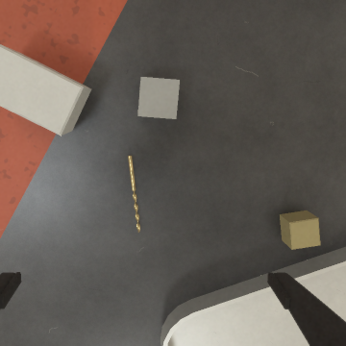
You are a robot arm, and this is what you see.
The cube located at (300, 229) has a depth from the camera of 275 mm.
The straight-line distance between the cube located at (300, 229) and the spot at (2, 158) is 216 mm.
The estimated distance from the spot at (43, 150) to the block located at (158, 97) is 93 mm.
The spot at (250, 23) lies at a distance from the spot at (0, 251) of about 243 mm.
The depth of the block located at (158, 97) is 245 mm.
